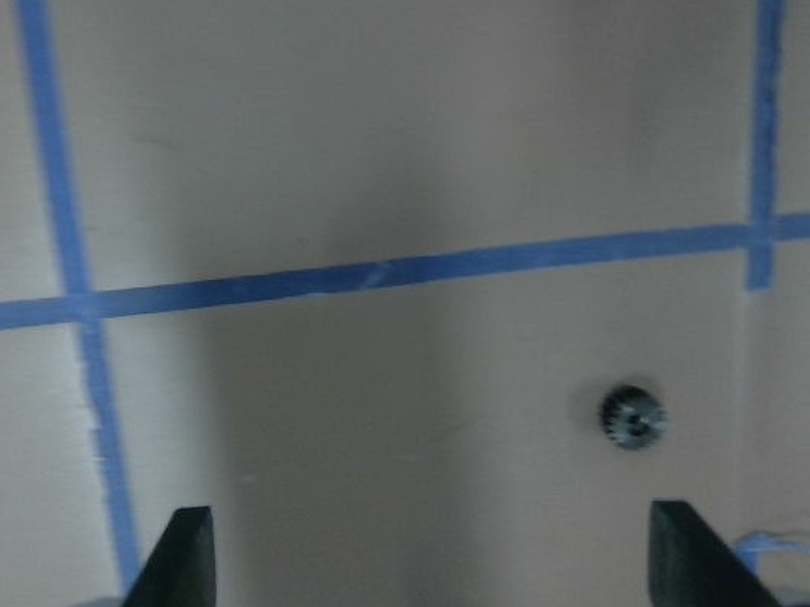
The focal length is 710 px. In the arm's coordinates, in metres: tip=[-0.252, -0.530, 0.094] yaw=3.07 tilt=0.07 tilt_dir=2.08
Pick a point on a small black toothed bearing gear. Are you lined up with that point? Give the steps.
Small black toothed bearing gear: pixel (632, 414)
Spot straight below the gripper: (395, 369)
Error right in the image ≈ 0.087 m
Error up in the image ≈ -0.019 m
Image right, in the arm's axes = (cos(yaw), sin(yaw)) = (cos(3.07), sin(3.07)) = (-0.997, 0.072)
Image up, in the arm's axes = (-sin(yaw), cos(yaw)) = (-0.072, -0.997)
Move = error right * image right + error up * image up = 0.087 * (-0.997, 0.072) + (-0.019) * (-0.072, -0.997) = (-0.085, 0.025) m
Target = tip + move = (-0.252, -0.530) + (-0.085, 0.025) = (-0.337, -0.505) m
Distance to move = sqrt((-0.085)^2 + 0.025^2) = 0.089 m
Lined up (within 0.02 m)? 0.089 >= 0.02, so no
